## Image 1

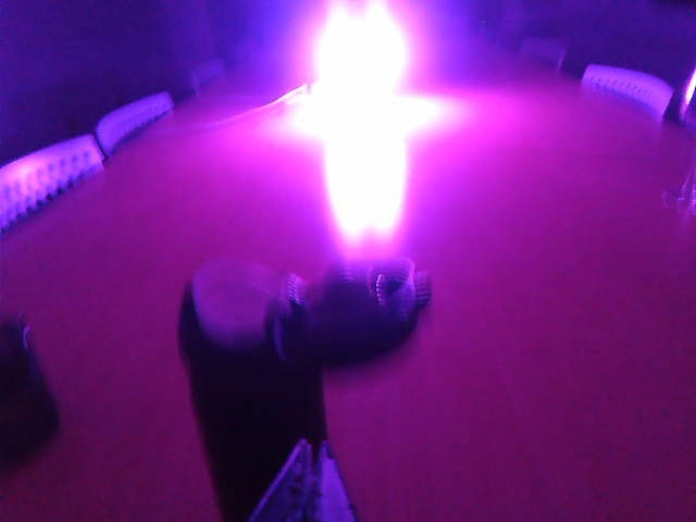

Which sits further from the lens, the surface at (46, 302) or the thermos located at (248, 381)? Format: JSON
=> {"answer": "surface at (46, 302)"}
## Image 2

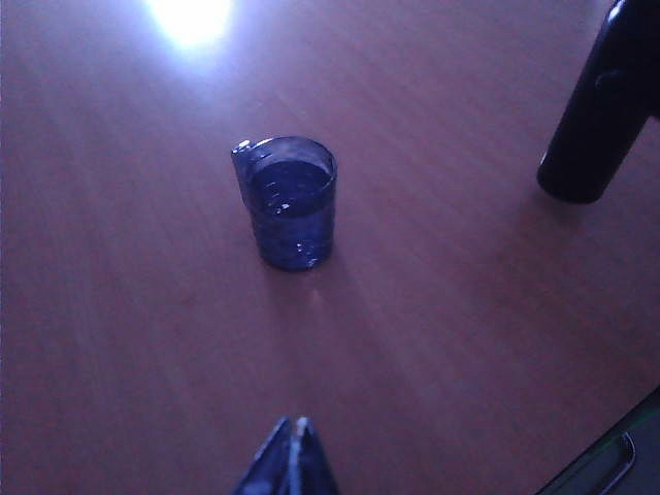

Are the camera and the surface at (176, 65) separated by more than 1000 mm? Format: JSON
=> {"answer": false}
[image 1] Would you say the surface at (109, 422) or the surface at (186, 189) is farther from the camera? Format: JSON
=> {"answer": "surface at (186, 189)"}
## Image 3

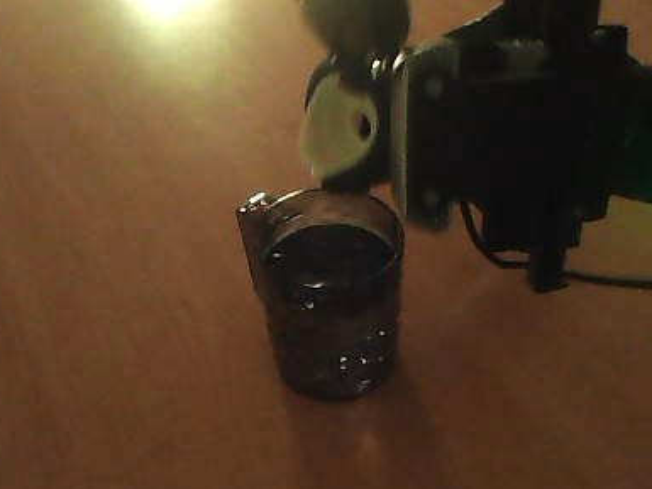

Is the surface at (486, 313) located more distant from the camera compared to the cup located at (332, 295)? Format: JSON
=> {"answer": true}
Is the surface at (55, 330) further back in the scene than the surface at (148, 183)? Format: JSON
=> {"answer": false}
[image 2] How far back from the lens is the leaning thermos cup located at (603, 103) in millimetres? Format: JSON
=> {"answer_mm": 394}
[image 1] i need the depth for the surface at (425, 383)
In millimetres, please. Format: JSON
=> {"answer_mm": 491}
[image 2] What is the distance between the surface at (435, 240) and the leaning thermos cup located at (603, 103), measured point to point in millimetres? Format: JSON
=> {"answer_mm": 184}
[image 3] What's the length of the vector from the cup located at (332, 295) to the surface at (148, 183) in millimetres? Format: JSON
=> {"answer_mm": 267}
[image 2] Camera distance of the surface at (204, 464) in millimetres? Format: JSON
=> {"answer_mm": 336}
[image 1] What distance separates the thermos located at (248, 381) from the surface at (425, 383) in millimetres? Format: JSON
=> {"answer_mm": 307}
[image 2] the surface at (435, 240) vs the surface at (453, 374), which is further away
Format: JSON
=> {"answer": "surface at (435, 240)"}
